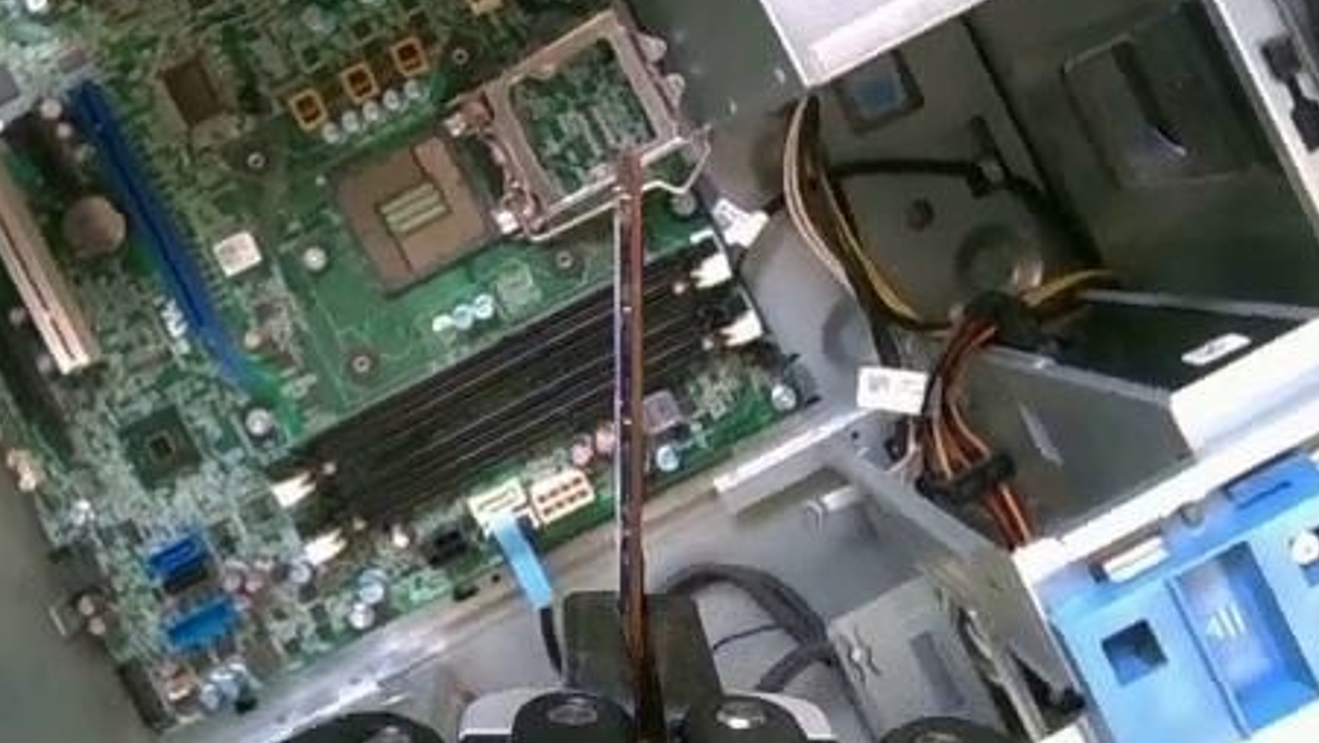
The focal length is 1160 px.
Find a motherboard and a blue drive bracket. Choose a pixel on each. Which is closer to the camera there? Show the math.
Motherboard: at (241, 215), depth ≈ 37.8 cm
Blue drive bracket: at (1305, 568), depth ≈ 23.4 cm
Depths: 23.4 < 37.8
Closer: blue drive bracket
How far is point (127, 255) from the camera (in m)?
0.378
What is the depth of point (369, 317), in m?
0.379
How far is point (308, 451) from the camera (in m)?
0.371
